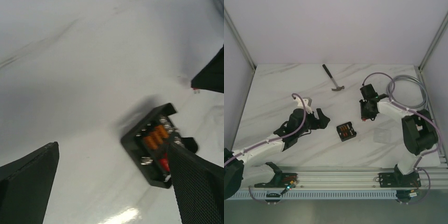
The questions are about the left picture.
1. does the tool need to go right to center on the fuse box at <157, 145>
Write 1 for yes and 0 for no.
1
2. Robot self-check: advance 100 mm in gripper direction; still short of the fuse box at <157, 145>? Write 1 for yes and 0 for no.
0
